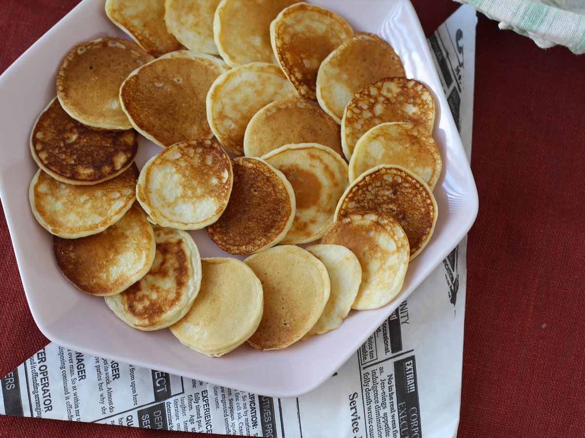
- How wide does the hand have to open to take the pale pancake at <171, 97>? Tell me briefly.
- Close to 0.070 m.
